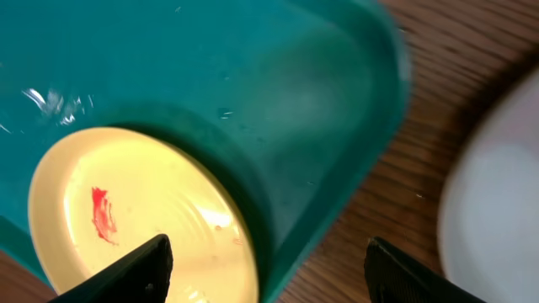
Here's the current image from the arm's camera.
In this photo, the way the white plate located at (489, 209) must go, left or right, to reach the turquoise tray located at (261, 81) is left.
In image terms, the vertical direction the white plate located at (489, 209) must move to reach the turquoise tray located at (261, 81) is up.
